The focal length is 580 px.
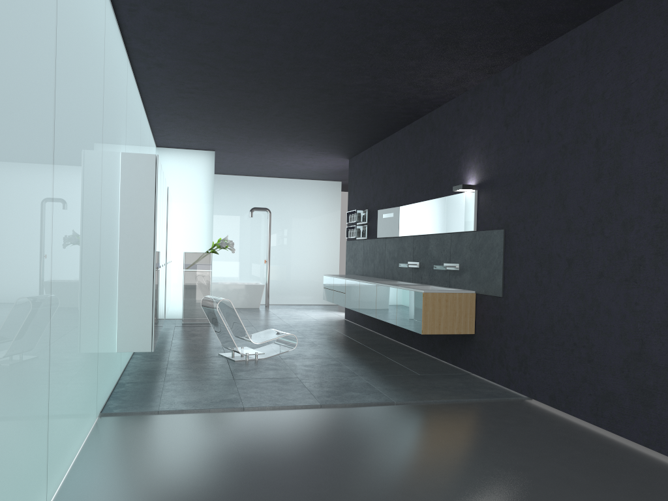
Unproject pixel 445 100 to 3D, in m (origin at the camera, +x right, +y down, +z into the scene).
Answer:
(1.61, -2.36, 8.36)

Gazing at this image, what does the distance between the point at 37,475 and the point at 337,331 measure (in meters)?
8.60

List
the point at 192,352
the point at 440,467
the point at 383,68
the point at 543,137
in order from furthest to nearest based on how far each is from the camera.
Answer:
the point at 192,352
the point at 383,68
the point at 543,137
the point at 440,467

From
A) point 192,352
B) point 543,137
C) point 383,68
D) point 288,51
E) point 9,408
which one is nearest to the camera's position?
point 9,408

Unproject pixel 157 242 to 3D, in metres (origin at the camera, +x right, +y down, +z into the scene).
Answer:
(-2.05, -0.23, 6.73)

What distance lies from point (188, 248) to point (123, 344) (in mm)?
6612

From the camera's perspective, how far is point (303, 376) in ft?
23.4

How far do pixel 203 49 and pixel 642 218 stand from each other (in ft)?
15.9

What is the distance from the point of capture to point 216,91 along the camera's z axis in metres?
8.24

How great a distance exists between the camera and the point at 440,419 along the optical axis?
17.8 feet

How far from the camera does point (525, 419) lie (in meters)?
5.50

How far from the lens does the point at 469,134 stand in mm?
7793

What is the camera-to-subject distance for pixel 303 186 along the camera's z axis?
17.4m

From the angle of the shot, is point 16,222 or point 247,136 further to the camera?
point 247,136

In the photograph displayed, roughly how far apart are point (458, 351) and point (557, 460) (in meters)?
3.57

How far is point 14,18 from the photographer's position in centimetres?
251

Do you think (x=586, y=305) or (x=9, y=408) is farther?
(x=586, y=305)

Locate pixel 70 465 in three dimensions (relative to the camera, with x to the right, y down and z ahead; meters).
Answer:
(-1.81, 1.39, 3.97)

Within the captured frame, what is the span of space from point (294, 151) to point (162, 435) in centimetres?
899

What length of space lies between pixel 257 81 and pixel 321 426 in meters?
4.73

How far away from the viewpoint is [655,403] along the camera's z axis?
460 centimetres

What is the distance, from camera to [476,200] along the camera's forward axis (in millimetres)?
7529
